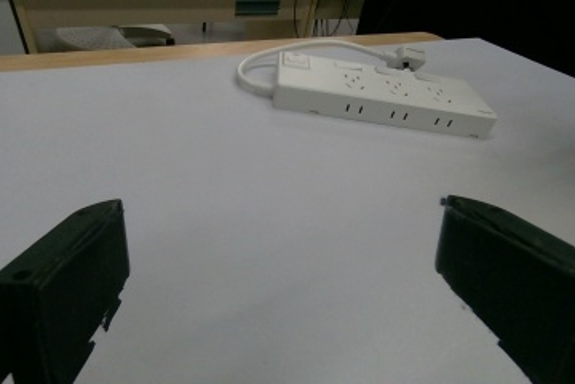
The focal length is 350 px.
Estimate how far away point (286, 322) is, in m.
0.173
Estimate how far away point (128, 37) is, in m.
1.931
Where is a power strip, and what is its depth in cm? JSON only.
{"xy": [380, 95], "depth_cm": 33.3}
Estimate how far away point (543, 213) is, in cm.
26.3
